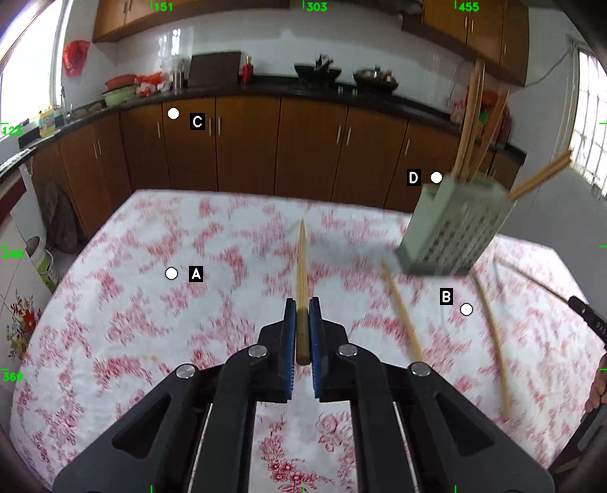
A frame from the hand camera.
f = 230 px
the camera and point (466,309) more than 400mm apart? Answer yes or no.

No

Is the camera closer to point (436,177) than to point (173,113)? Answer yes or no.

No

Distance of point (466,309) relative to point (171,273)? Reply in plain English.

distance from point (171,273) to point (466,309) is roughly 371mm

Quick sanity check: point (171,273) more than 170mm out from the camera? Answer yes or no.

Yes

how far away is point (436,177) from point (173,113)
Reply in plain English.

In the real scene, point (173,113) and point (436,177) are separated by 1746mm, point to point.

